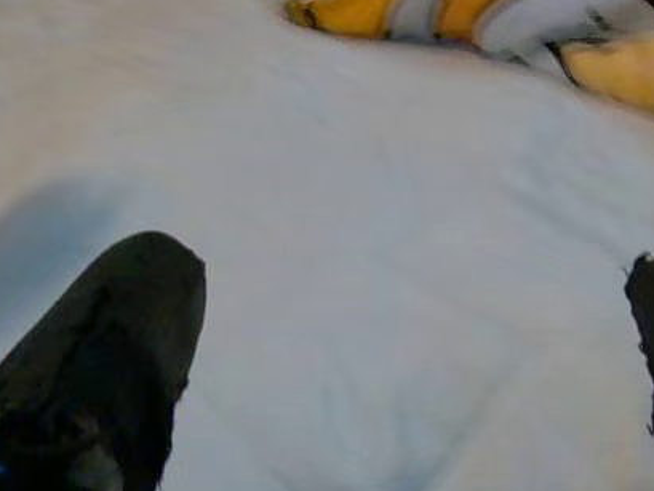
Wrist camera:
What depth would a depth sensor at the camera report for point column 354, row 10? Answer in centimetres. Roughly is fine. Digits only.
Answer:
51
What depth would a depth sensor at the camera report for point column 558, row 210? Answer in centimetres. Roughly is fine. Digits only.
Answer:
33
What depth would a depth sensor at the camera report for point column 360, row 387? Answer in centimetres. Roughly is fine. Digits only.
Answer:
28
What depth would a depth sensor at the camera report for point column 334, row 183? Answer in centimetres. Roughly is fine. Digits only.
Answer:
38
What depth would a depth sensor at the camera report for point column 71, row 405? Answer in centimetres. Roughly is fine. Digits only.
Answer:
7
